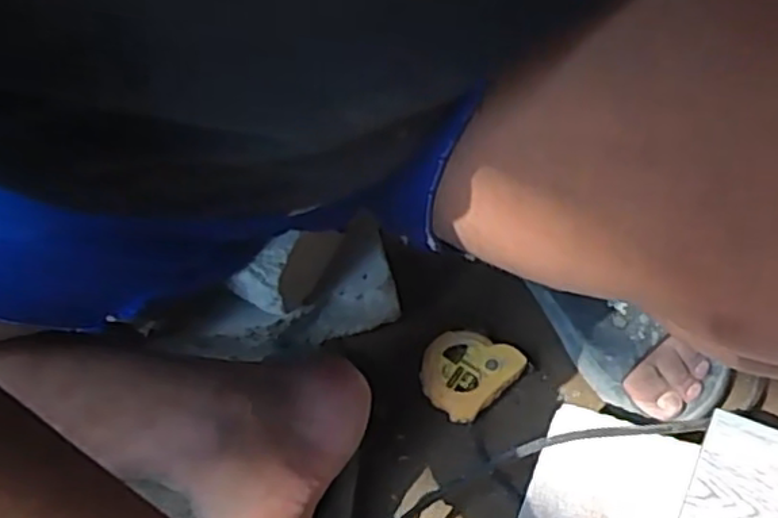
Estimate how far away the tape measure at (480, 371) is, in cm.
62.0
